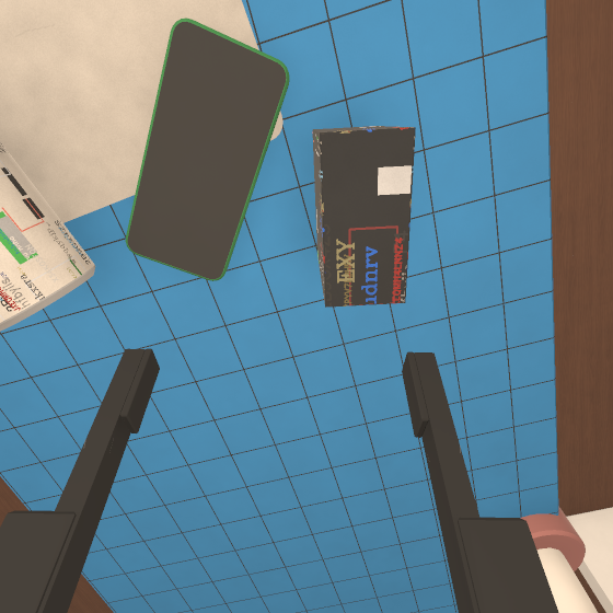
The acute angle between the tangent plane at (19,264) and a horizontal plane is 39 deg.
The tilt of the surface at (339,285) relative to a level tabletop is 0 deg.
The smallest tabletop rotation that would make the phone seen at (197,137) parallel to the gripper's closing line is 69 deg.
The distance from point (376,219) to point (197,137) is 136 millimetres.
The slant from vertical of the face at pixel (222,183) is 90 deg.
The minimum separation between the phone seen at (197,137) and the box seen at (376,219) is 23 millimetres.
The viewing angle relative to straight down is 25 deg.
